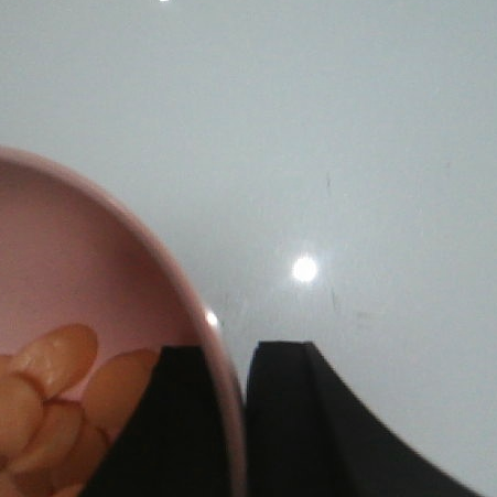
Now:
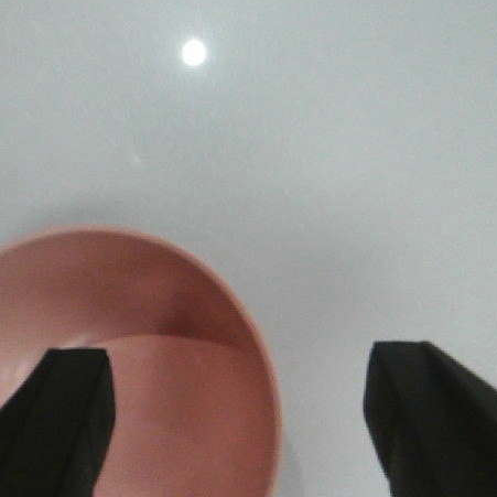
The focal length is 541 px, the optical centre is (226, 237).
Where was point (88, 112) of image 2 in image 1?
out of view
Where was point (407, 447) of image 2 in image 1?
on the gripper
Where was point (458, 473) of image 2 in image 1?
on the gripper
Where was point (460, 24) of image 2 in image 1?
out of view
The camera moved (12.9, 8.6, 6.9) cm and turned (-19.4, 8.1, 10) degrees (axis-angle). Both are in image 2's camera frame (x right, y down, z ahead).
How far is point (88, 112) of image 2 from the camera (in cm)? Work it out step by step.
Same point in image 1: out of view, so can't triangulate
Estimated depth: about 25.8 cm
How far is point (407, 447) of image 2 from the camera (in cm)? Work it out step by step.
Same point in image 1: it moves with the camera, so can't triangulate
Estimated depth: about 8.8 cm
